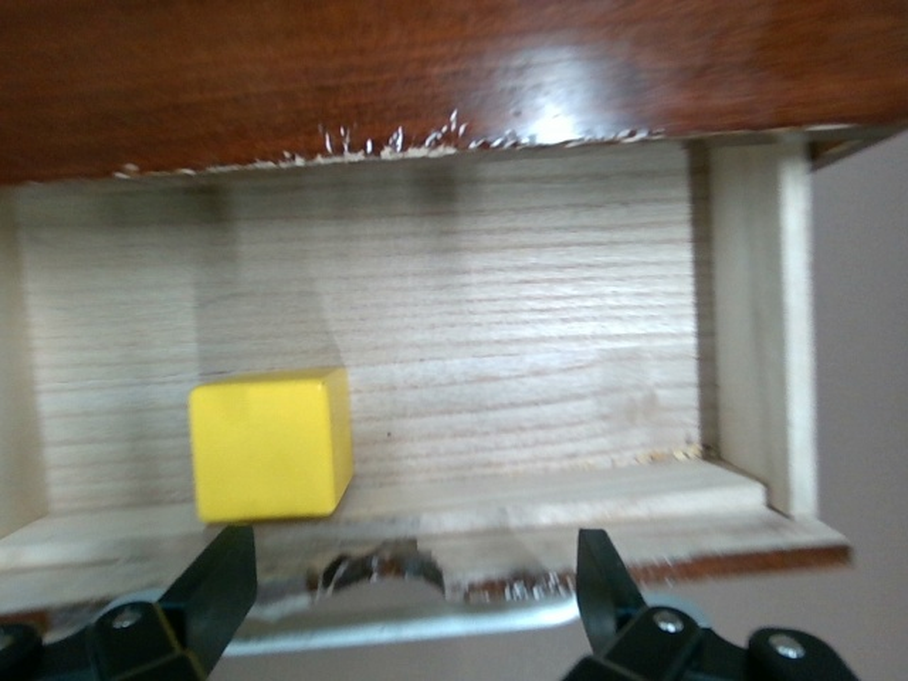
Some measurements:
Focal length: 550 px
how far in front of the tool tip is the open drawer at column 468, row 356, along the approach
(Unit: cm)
8.5 cm more.

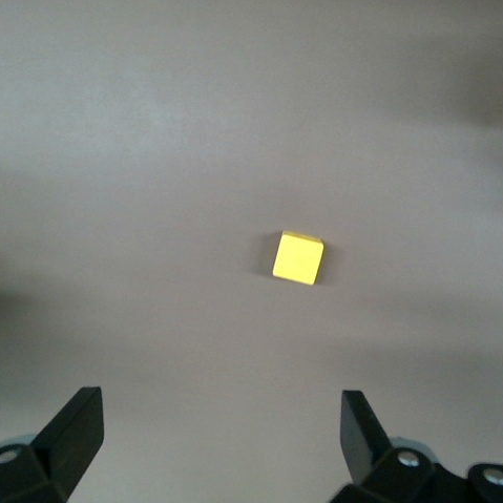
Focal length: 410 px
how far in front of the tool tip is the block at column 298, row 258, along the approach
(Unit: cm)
30.9 cm more.

